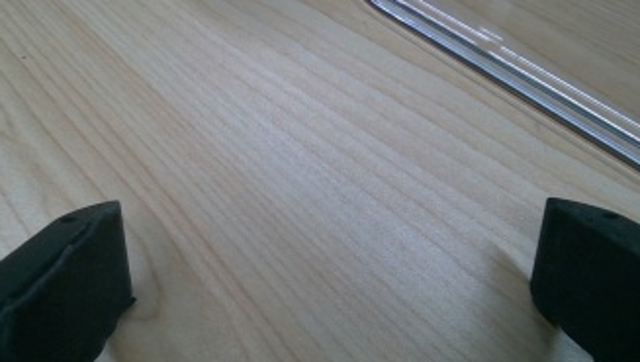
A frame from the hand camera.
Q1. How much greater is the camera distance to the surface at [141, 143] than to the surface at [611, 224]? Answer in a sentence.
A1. Depth-wise, the surface at [141, 143] exceeds the surface at [611, 224] by 0.039 m.

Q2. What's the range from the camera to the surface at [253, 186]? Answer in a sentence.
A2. Measured from the camera, the surface at [253, 186] is 0.108 m away.

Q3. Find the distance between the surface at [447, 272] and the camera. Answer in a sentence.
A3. The camera depth at the surface at [447, 272] is 0.101 m.

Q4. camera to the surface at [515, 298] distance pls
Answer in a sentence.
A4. The range from the camera to the surface at [515, 298] is 0.099 m.

